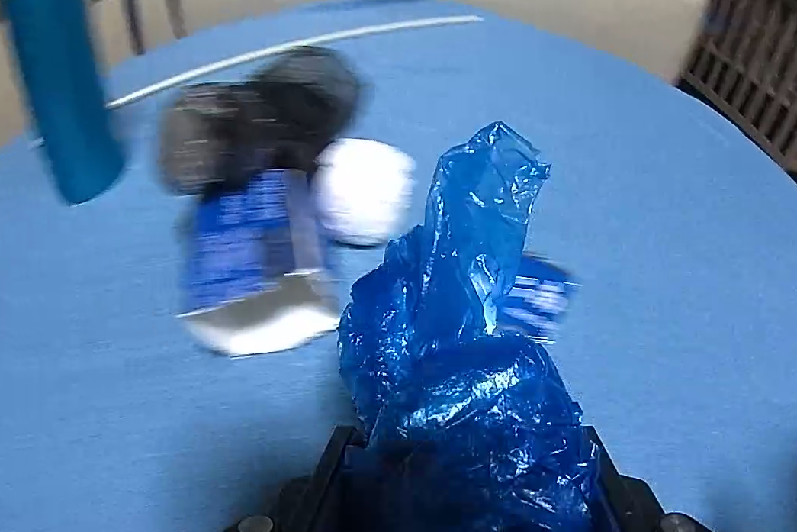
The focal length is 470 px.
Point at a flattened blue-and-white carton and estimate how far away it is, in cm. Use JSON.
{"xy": [252, 258], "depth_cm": 18.9}
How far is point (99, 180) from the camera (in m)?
0.254
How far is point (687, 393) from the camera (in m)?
0.224
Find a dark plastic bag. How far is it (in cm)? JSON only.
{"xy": [263, 123], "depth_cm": 20.2}
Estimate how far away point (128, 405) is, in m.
0.175
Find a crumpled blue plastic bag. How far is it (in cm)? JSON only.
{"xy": [470, 404], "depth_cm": 9.9}
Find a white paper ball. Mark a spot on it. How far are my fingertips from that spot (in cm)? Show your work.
Where the fingertips would meet: at (458, 439), depth ~ 13.1 cm
White paper ball: at (367, 195), depth ~ 23.6 cm
Forward = object depth - fingertip depth = 23.6 - 13.1 = 10.5 cm
Right of the fingertips ~ -4.8 cm
Down from the fingertips ~ -9.9 cm
Total distance = sqrt(forward**2 + right**2 + down**2) = sqrt(10.5**2 + (-4.8)**2 + (-9.9)**2) = 15.2 cm
